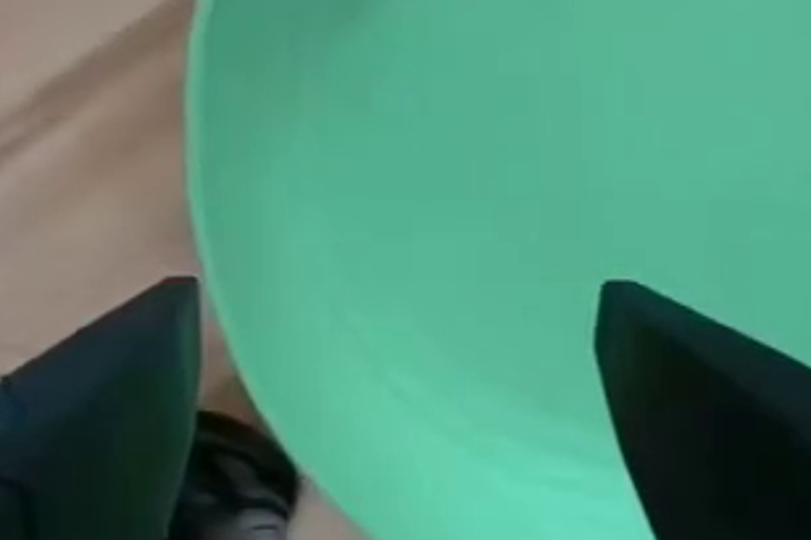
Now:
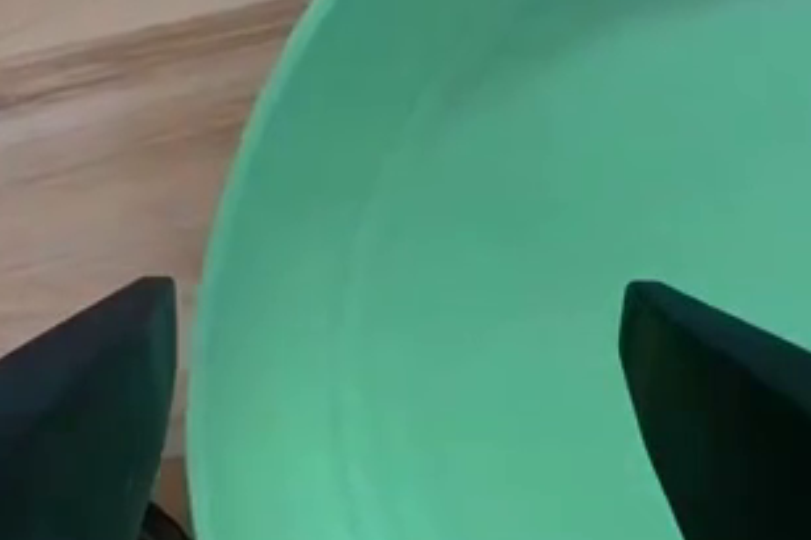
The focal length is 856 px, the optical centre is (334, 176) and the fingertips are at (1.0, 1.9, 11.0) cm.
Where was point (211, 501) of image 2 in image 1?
[272, 401]
